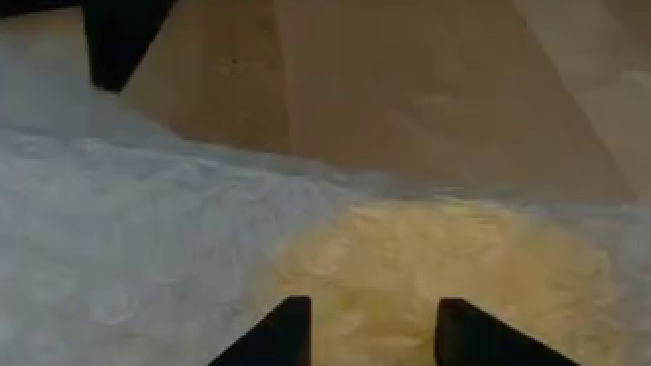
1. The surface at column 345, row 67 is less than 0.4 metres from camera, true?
Yes
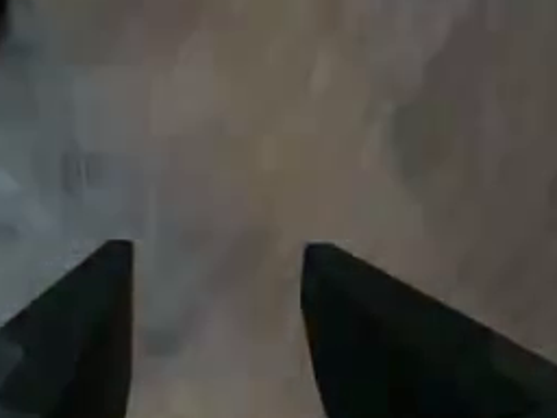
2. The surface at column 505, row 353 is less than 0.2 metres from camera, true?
Yes
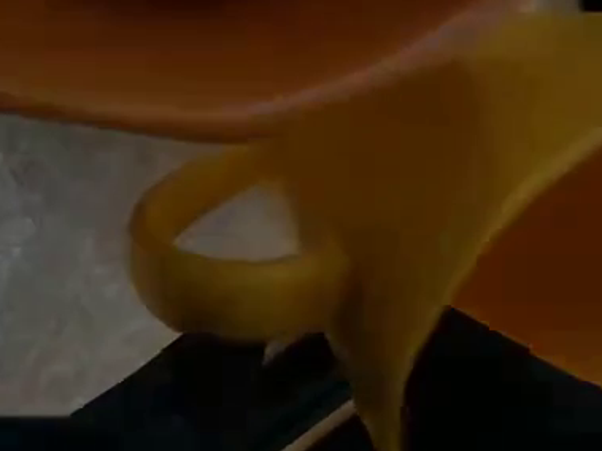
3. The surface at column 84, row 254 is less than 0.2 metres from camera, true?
Yes
